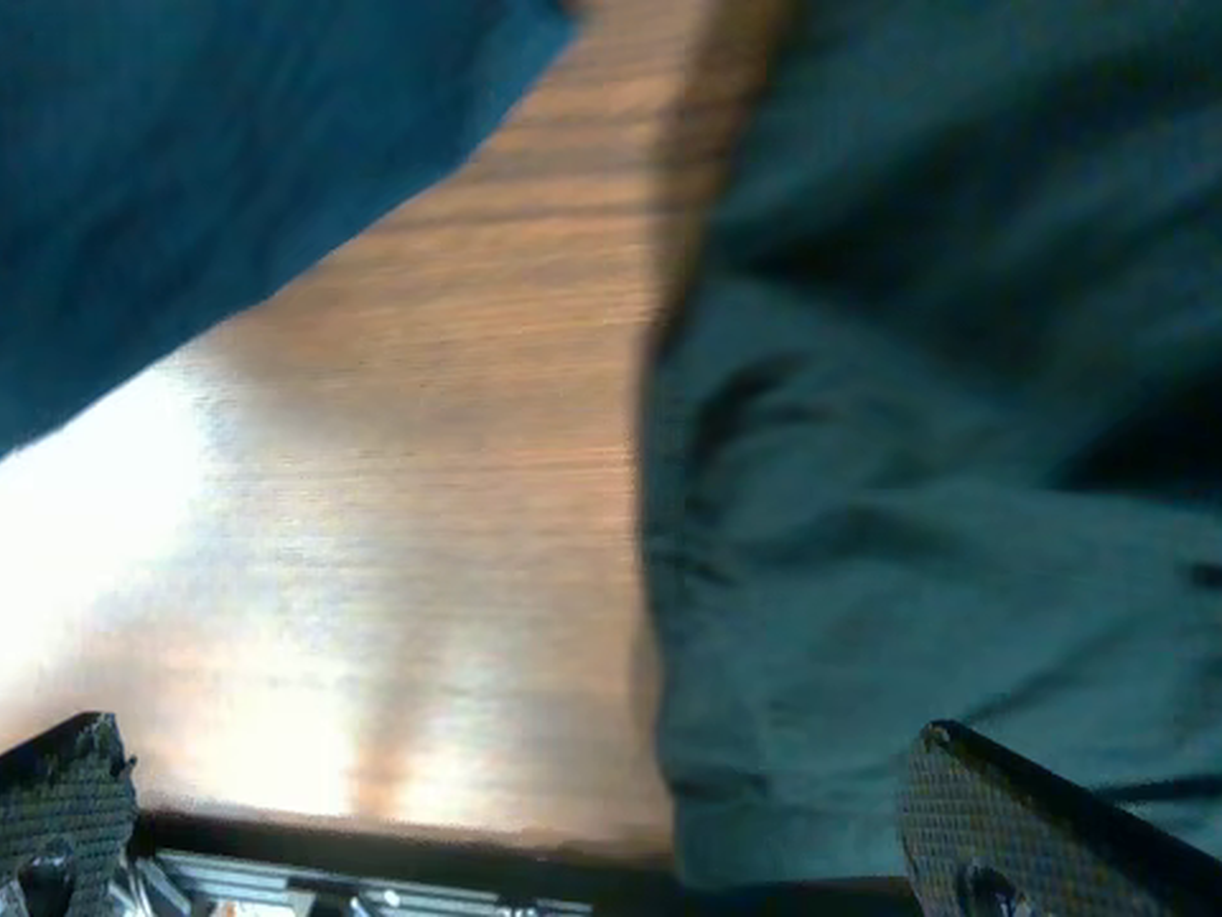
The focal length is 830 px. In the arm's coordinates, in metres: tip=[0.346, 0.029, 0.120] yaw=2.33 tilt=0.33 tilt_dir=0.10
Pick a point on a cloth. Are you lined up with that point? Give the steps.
Cloth: pixel (989, 449)
Spot straight below the gripper: (632, 262)
Offset right in the image ≈ 0.078 m
Offset up in the image ≈ -0.019 m
Image right, in the arm's axes = (cos(yaw), sin(yaw)) = (cos(2.33), sin(2.33)) = (-0.688, 0.725)
Image up, in the arm's axes = (-sin(yaw), cos(yaw)) = (-0.725, -0.688)
Move = offset right × image right + offset up × image up = 0.078 × (-0.688, 0.725) + (-0.019) × (-0.725, -0.688) = (-0.040, 0.070) m
New position = tip + move = (0.346, 0.029) + (-0.040, 0.070) = (0.306, 0.099) m
Length of the move = √((-0.040)² + 0.070²) = 0.081 m
Lined up (within 0.02 m)? 0.081 ≥ 0.02, so no
